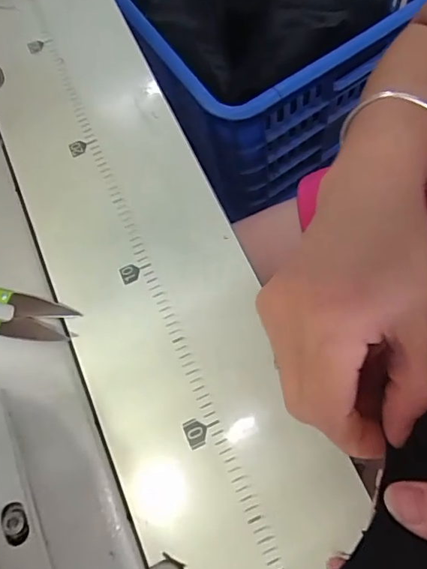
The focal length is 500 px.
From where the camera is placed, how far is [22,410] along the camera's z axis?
284 millimetres

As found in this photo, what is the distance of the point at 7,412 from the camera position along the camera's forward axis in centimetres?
28.3

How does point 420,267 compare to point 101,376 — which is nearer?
point 420,267

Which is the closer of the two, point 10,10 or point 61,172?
point 61,172

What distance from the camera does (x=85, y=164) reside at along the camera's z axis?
33.3 centimetres

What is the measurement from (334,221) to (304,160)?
1.699 ft

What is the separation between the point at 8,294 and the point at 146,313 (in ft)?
0.268

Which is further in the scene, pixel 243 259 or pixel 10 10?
pixel 10 10

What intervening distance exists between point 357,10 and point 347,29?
5.4 cm

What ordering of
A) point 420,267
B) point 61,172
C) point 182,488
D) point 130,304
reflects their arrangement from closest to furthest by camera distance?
point 420,267
point 182,488
point 130,304
point 61,172

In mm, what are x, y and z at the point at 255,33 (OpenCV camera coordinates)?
(59, -355, 665)

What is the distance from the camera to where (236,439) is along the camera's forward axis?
0.890ft

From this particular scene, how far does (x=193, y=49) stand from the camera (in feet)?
2.337

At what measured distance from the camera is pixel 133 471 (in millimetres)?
274

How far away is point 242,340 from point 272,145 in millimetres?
401

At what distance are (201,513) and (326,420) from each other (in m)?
0.107

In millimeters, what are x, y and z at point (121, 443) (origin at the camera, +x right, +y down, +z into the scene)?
(-48, 83, 278)

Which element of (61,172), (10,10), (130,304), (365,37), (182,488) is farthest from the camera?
(365,37)

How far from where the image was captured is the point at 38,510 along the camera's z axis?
265mm

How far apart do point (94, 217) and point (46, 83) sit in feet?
0.372

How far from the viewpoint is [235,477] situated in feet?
0.877

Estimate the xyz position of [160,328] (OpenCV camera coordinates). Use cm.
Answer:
(-3.0, 2.4, 29.5)

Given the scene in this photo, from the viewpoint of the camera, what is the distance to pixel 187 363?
0.287 meters
